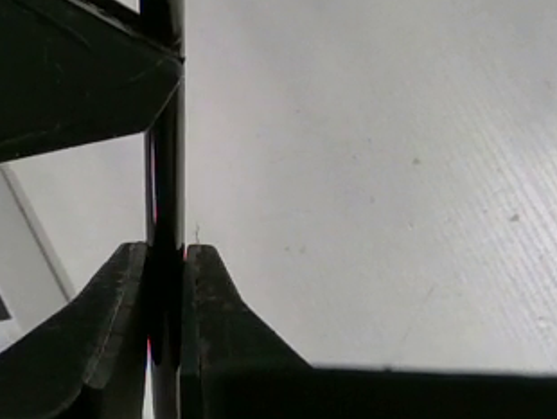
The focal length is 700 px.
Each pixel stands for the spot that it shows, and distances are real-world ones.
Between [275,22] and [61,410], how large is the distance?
0.801ft

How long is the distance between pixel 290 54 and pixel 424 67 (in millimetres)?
57

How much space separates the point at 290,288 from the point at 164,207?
0.20m

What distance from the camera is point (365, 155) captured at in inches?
11.05

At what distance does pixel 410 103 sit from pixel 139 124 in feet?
0.58

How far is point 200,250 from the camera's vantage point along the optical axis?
14.1 centimetres

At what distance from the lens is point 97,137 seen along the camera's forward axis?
0.345ft

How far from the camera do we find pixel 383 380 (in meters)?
0.04

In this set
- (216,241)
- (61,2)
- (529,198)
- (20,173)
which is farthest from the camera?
(20,173)

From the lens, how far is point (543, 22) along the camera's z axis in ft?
0.76

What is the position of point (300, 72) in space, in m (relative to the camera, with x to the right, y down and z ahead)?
(0.009, -0.055, 0.287)

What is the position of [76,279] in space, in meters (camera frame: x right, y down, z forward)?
(-0.121, 0.042, 0.412)

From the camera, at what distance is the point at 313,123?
29.0 cm

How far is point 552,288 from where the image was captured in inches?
10.05

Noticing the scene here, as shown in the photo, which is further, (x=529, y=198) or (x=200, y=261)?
(x=529, y=198)

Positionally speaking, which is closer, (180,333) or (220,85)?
(180,333)

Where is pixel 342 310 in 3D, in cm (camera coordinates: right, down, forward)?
(2.6, 4.3, 30.8)

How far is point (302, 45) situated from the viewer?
28.2 cm

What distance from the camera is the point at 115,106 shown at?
4.02 inches

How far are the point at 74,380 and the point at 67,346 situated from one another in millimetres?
12

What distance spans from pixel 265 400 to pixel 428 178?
239 mm

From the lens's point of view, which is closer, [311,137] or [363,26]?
[363,26]

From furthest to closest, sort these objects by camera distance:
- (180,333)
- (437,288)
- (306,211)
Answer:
(306,211)
(437,288)
(180,333)
